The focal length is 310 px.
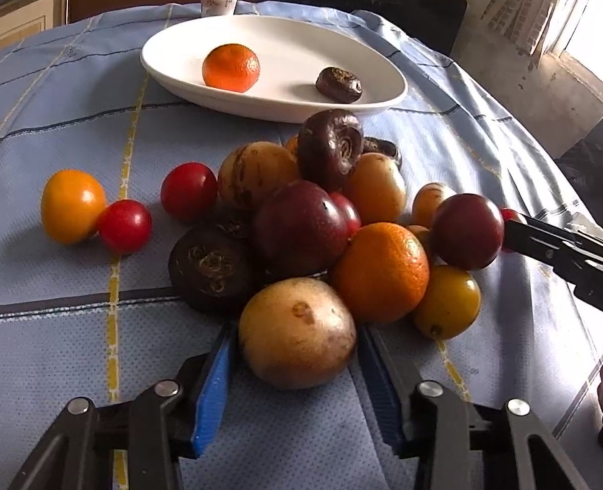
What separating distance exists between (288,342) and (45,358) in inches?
4.50

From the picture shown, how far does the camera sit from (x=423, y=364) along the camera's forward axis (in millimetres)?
134

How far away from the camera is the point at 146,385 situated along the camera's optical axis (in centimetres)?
10.4

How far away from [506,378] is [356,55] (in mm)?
356

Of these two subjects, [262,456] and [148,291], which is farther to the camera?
[148,291]

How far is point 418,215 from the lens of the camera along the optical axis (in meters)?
0.175

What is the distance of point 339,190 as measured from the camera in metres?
0.153

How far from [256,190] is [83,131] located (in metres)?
0.168

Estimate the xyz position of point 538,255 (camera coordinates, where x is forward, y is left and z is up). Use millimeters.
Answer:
(145, -143, -5)

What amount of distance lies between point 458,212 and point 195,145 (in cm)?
16.6

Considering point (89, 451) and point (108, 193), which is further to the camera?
point (108, 193)

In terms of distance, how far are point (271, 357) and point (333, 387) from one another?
4.0cm

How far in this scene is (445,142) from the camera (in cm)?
27.7

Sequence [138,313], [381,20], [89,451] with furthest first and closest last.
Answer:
[381,20] → [138,313] → [89,451]

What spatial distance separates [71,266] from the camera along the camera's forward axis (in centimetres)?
12.6

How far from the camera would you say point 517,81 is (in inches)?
42.49

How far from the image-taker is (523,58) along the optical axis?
0.991 metres

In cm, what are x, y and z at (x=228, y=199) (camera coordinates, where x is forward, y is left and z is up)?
(14.3, 3.5, 2.2)

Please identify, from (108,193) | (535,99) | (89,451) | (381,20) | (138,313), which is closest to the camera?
(89,451)

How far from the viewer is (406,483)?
0.306 ft

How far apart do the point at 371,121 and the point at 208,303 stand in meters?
0.221

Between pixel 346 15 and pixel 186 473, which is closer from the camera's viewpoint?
pixel 186 473

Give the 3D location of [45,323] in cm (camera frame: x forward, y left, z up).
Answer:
(10.5, 12.3, -3.7)
